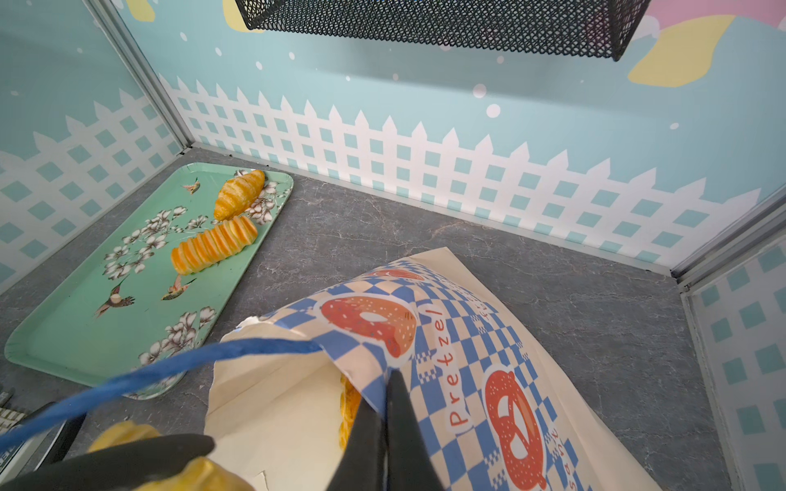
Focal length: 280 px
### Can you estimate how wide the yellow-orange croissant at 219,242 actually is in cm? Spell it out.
Six centimetres

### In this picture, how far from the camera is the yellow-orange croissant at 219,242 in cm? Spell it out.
Fifty centimetres

